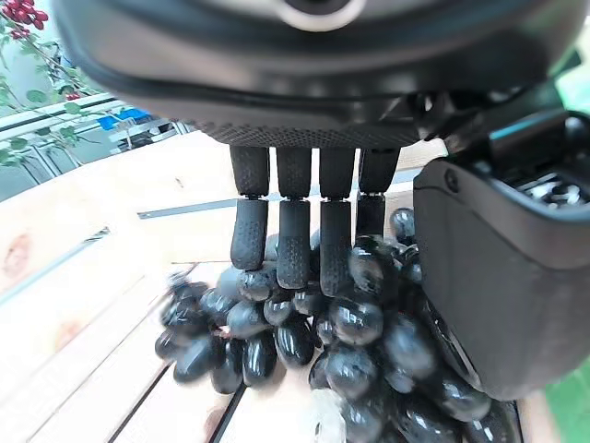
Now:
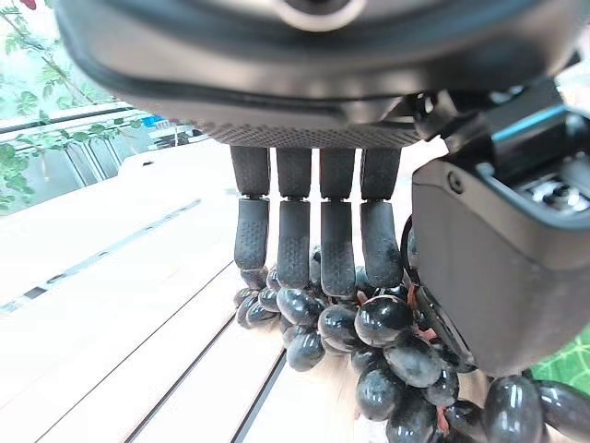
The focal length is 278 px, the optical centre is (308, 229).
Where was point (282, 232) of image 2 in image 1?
moved
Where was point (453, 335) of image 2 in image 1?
on the gripper
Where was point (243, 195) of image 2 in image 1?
moved
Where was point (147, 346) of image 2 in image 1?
out of view
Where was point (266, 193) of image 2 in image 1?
moved
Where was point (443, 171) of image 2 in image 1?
on the gripper
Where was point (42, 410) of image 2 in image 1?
out of view
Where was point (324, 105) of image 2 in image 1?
on the gripper
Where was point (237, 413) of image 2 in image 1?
out of view
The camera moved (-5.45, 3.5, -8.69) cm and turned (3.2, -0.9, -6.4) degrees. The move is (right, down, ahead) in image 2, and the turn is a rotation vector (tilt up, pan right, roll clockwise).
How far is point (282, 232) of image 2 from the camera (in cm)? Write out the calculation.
Same point in image 1: it moved, so can't triangulate
Depth by eye ≈ 13.2 cm
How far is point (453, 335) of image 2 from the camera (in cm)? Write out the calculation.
Same point in image 1: it moves with the camera, so can't triangulate
Depth by eye ≈ 8.2 cm
